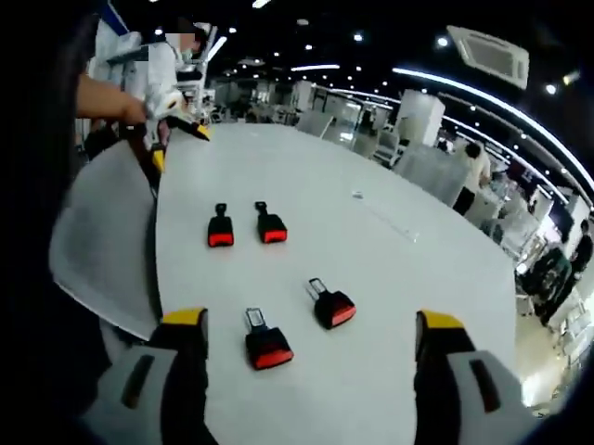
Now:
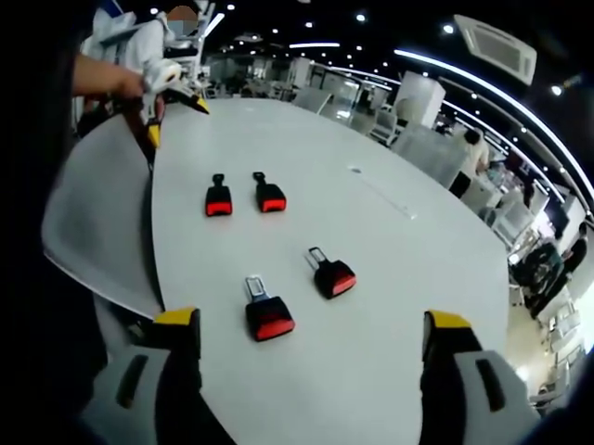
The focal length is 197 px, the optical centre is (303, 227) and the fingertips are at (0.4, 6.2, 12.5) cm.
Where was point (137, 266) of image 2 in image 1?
[142, 295]
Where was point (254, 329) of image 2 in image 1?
[254, 358]
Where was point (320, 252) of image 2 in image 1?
[320, 283]
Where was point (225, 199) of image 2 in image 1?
[226, 230]
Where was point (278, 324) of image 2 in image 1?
[277, 354]
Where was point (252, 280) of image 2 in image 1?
[253, 311]
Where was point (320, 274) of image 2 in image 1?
[320, 305]
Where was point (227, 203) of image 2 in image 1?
[229, 234]
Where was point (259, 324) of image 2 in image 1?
[259, 354]
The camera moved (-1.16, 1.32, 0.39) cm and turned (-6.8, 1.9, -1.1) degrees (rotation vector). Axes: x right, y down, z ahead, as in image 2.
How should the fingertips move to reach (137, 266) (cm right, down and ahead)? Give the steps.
Same point in image 1: (142, 295)
Lens distortion: too large to triangulate
Depth ≈ 20.9 cm
Right of the camera ≈ -24.3 cm
Down from the camera ≈ 5.8 cm
Offset = (right, down, depth) − fingertips = (-24.3, 5.8, 20.9) − (0.4, 6.2, 12.5) = (-24.7, -0.4, 8.4) cm
Between the fingers? no
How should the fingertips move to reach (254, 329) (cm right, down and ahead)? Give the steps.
Same point in image 1: (254, 358)
Lens distortion: too large to triangulate
Depth ≈ 20.0 cm
Right of the camera ≈ -5.6 cm
Down from the camera ≈ 11.8 cm
Offset = (right, down, depth) − fingertips = (-5.6, 11.8, 20.0) − (0.4, 6.2, 12.5) = (-6.0, 5.6, 7.5) cm
Between the fingers? no
